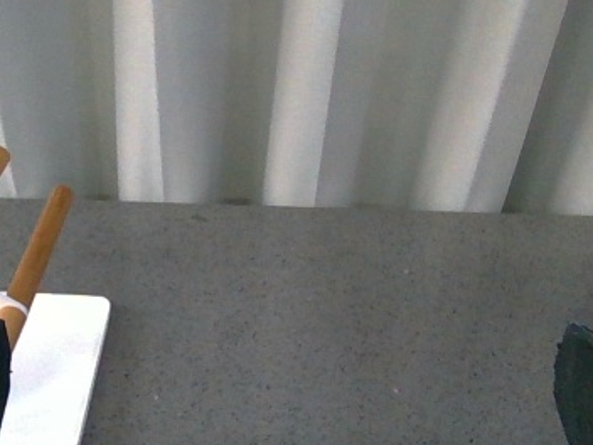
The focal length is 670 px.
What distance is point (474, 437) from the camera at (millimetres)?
About 448 millimetres from the camera.
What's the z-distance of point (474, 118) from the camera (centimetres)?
I'd estimate 63.7 centimetres.
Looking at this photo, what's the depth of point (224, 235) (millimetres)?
The camera is 622 millimetres from point (224, 235).
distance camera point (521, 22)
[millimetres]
573 millimetres.
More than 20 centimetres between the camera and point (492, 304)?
yes
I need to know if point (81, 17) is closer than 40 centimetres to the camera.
no
